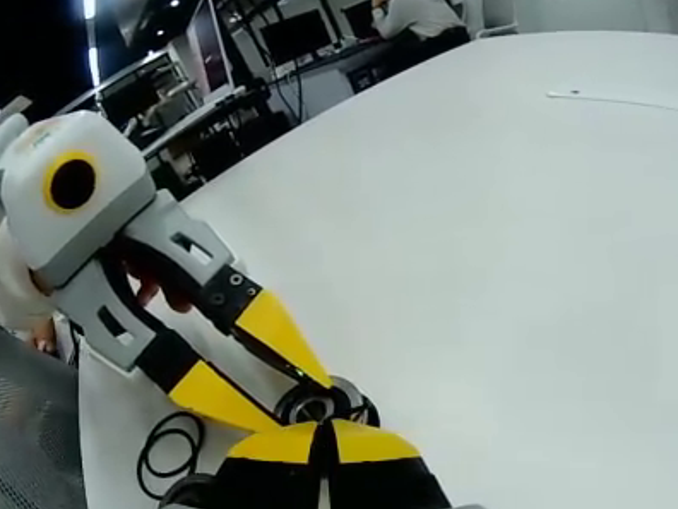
The image puts the wheel at (322, 403) at a depth of 137 millimeters.
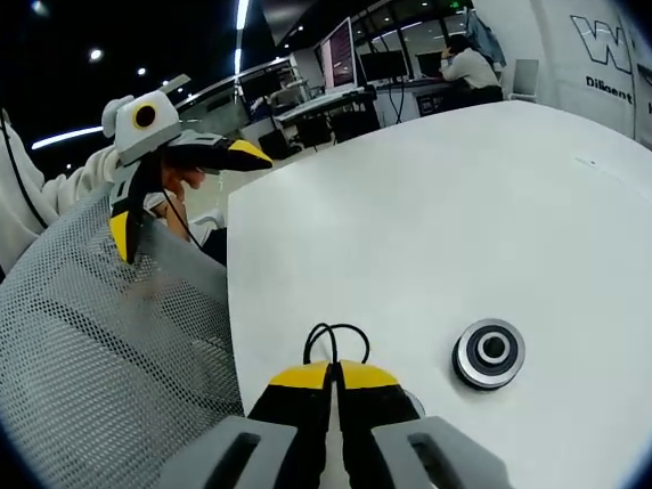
The image puts point (396, 368) at a depth of 128 millimeters.
